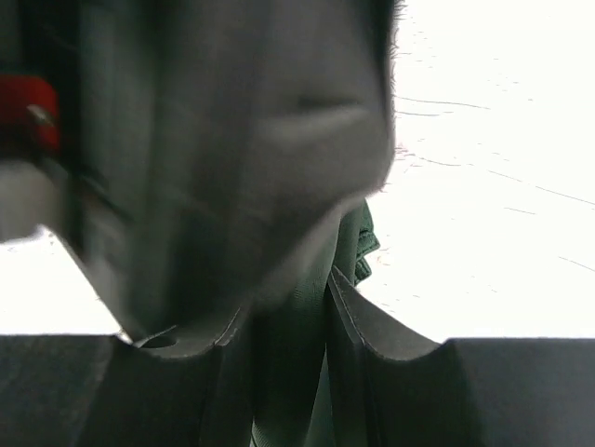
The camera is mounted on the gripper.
Input: I need to know: is the point at 83,413 nearer the camera than the point at 434,171 is?
(A) No
(B) Yes
Output: B
Input: I need to know: is the point at 17,319 nearer the camera than the point at 431,14 is?
(A) Yes
(B) No
Output: B
Input: I need to know: is the point at 498,31 nearer the camera than the point at 23,280 is?
(A) No
(B) Yes
Output: B
Input: Give an estimate of the distance between the point at 463,433 and the point at 434,171.
(A) 0.083 m
(B) 0.125 m
Output: B
Input: Report the point-to-point distance between the point at 498,31 and the point at 17,319.
(A) 0.254 m
(B) 0.556 m
Output: A
Input: Estimate how far from the lens the point at 463,433 is.
(A) 0.017 m
(B) 0.058 m
(C) 0.009 m
(D) 0.032 m
Output: D
